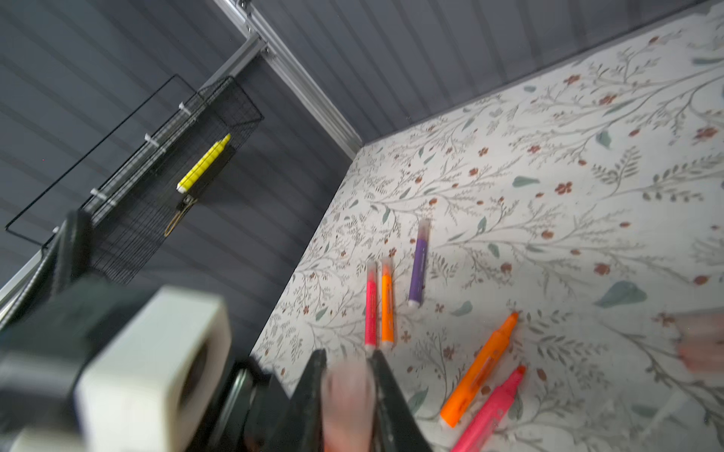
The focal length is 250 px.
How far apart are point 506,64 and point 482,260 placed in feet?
1.234

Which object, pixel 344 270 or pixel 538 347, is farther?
pixel 344 270

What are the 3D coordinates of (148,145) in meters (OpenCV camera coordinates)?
(-0.388, -0.137, 0.486)

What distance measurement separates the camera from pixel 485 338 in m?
0.261

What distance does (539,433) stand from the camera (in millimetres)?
198

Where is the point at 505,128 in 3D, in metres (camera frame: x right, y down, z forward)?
(0.249, -0.141, 0.408)

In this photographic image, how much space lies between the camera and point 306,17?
1.869 ft

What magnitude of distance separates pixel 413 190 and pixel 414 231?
0.099 m

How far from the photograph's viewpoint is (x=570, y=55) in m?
0.417

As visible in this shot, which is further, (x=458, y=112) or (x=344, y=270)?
(x=458, y=112)

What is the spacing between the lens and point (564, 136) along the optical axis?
328 mm

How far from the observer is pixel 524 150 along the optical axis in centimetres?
35.7

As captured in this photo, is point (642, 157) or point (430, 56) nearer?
point (642, 157)

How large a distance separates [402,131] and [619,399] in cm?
59.8

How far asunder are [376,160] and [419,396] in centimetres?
50.8

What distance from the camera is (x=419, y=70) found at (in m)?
0.550

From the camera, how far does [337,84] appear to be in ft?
2.220
